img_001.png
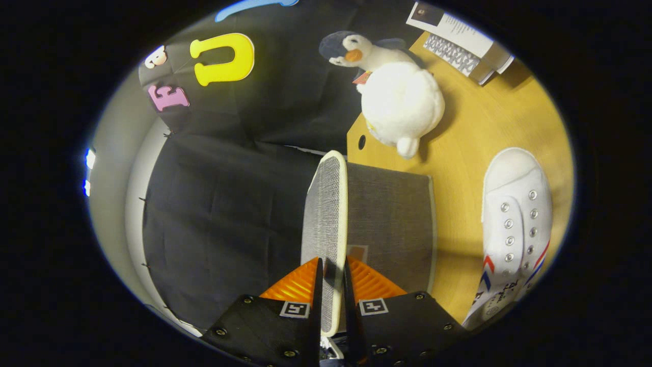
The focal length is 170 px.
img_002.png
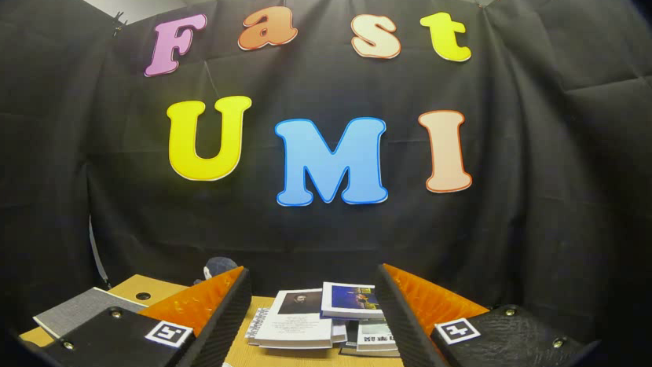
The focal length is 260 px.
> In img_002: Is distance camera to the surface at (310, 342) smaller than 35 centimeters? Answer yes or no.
no
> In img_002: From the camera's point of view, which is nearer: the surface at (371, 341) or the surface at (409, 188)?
the surface at (371, 341)
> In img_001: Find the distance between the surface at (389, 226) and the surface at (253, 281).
89.1 centimeters
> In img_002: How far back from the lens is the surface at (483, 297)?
85.0 centimeters
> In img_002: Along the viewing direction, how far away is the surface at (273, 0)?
80.6 centimeters
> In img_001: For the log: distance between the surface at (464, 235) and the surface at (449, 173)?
10.3 centimeters
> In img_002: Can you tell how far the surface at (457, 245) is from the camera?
86.2 centimeters
